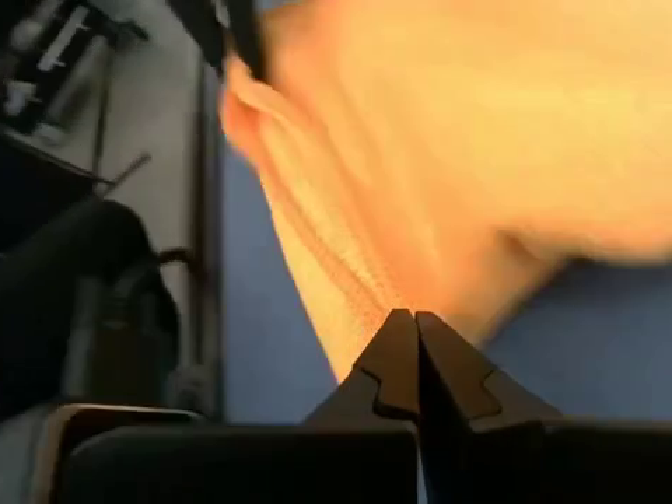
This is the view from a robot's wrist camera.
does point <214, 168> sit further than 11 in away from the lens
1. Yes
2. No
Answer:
2.
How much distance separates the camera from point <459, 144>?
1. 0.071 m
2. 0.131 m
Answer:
2.
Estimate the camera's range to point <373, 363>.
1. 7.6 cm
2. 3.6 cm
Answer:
1.
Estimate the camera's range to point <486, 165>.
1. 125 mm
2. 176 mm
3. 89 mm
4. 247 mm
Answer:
1.
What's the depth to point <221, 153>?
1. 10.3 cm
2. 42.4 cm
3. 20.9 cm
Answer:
3.
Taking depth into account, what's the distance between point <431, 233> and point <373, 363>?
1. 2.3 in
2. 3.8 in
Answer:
1.
